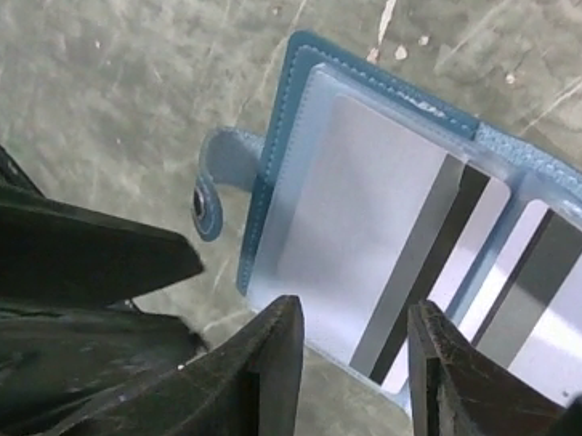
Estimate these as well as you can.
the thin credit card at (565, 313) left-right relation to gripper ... Right
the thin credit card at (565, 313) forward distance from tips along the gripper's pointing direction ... 0.3 inches
